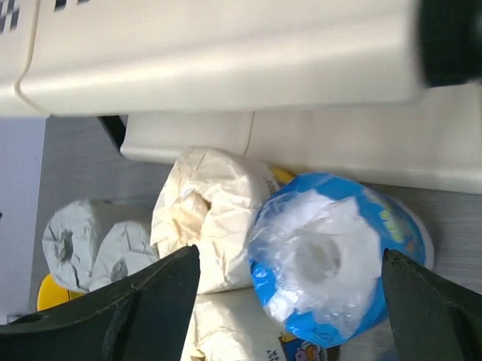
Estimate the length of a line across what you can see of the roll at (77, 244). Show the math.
Actual size: about 10.3 cm
Edges: (52, 275), (112, 204)
Size in pixels = sqrt((112 - 52)^2 + (275 - 204)^2) = 93 px
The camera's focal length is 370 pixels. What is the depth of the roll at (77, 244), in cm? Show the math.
Distance from the camera = focal length * actual size / size in pixels = 370 * 10.3 / 93 = 41.0 cm
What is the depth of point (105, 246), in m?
0.359
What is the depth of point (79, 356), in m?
0.068
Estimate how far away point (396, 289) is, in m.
0.128
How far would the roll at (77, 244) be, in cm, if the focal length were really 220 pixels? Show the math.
Distance from the camera = focal length * actual size / size in pixels = 220 * 10.3 / 93 = 24.4 cm
